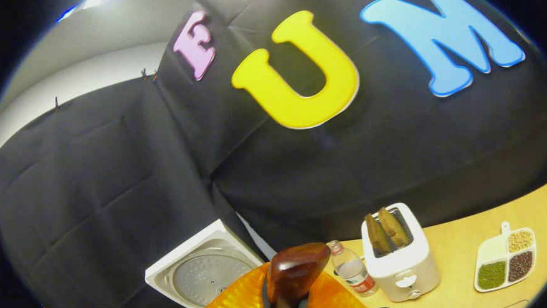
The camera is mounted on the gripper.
Locate a white toaster with one point. It may not be in the frame, in which case answer "none".
x=400, y=255
Taking the point at x=290, y=159 as the closer one, how much farther is the point at x=128, y=123? Roughly is fine.
Looks like 24 cm.
Point to the cooker lid. It may not be in the frame, in which case answer "none".
x=200, y=269
Tell me how much more distant the point at x=165, y=197 is than the point at x=284, y=77. Roughly is fine.
The point at x=165, y=197 is 30 cm farther back.
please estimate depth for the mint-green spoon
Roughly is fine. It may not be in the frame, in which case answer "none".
none
